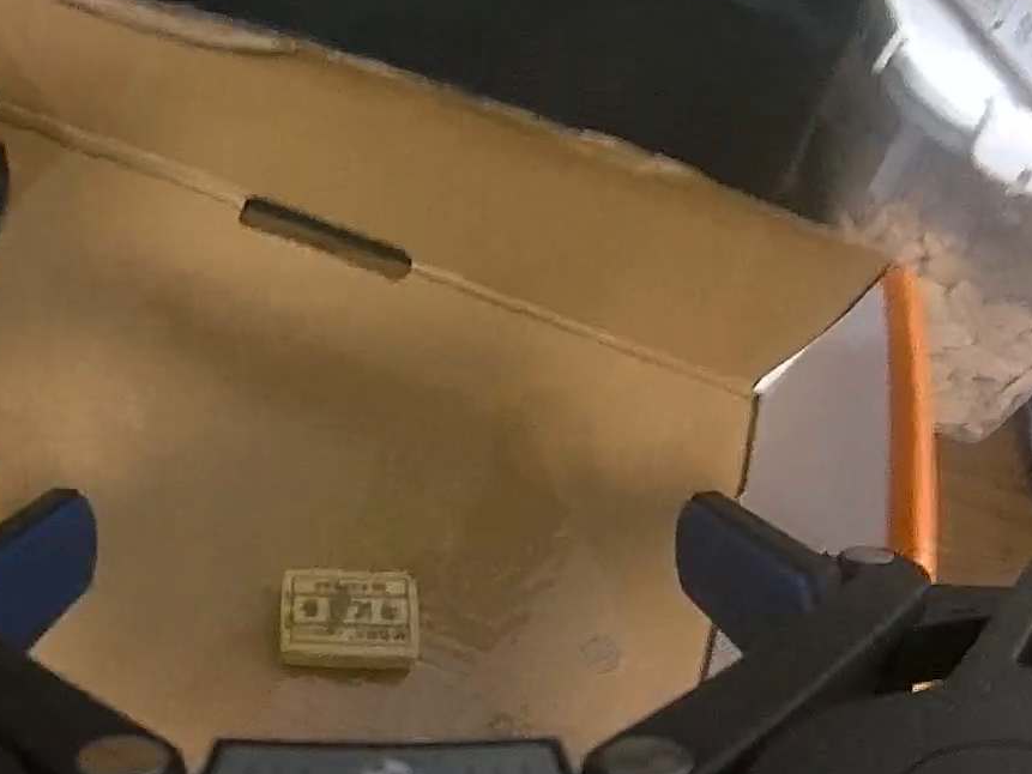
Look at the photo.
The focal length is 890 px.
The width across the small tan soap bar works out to 3.1 cm.
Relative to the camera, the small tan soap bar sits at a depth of 19.1 cm.
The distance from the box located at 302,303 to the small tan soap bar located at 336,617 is 10.6 cm.
